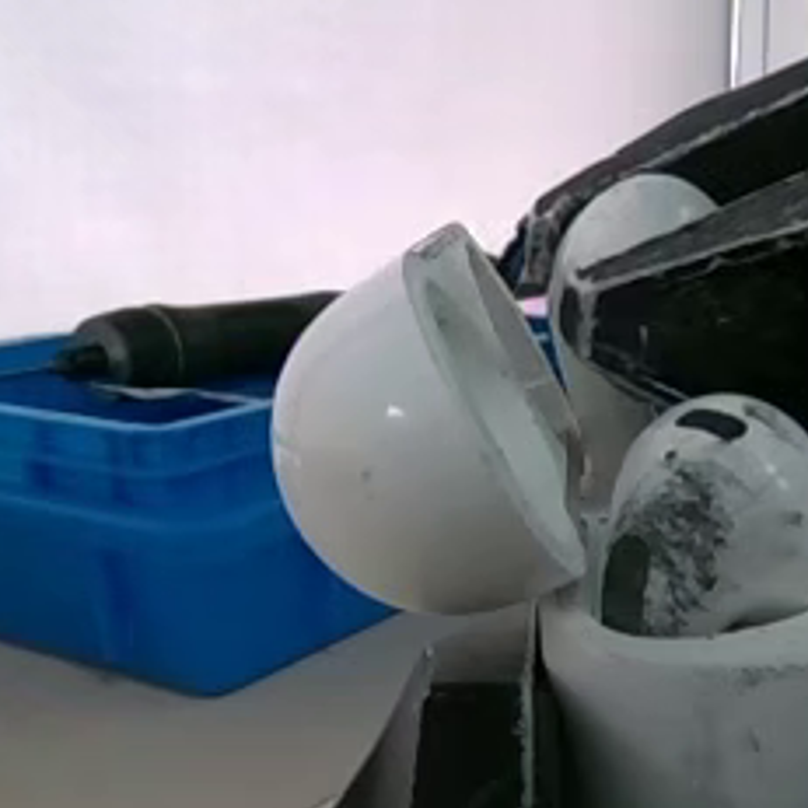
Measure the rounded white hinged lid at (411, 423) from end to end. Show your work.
Real size ≈ 1.9 cm
Edges: (347, 296), (502, 605)
Size in pixels = √((502 - 347)² + (605 - 296)²) = 346 px
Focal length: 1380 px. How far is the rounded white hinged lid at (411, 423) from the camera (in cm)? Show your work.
Depth = focal length · real size / size in pixels = 1380 · 1.9 / 346 = 7.6 cm
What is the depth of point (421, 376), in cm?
7.0
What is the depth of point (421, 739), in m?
0.074
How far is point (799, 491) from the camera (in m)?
0.077
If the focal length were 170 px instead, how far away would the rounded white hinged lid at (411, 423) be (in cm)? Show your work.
Depth = focal length · real size / size in pixels = 170 · 1.9 / 346 = 0.9 cm
